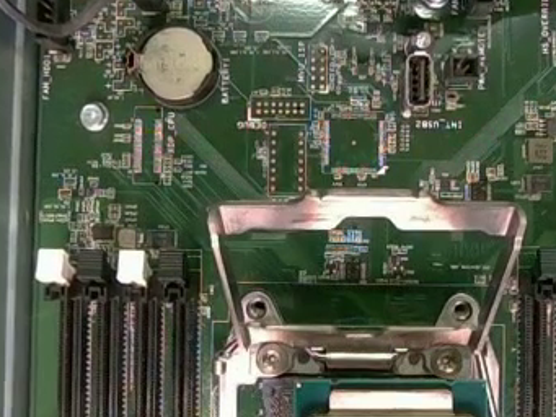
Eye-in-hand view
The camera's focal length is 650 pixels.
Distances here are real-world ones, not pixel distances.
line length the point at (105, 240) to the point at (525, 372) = 4.7 in
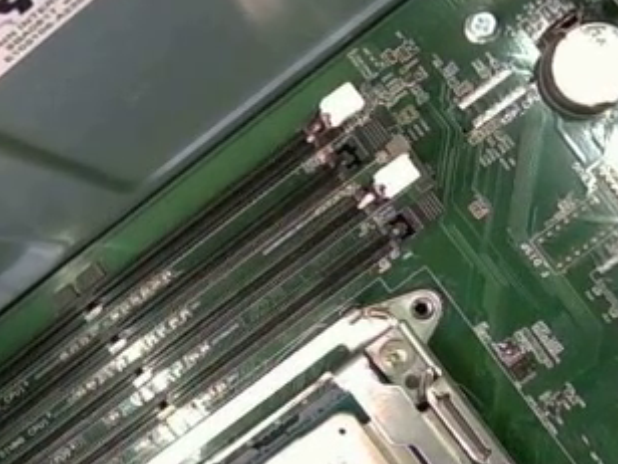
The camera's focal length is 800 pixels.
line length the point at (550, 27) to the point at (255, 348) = 4.2 in
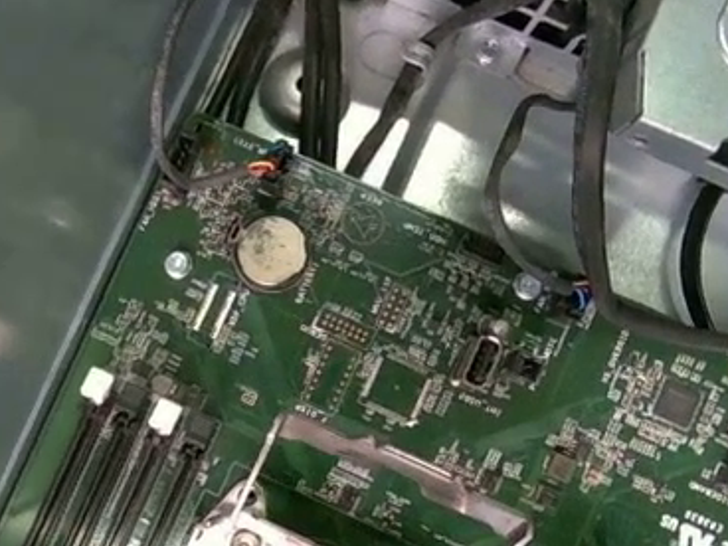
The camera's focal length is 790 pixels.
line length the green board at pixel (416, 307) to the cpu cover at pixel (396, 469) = 1.8 in
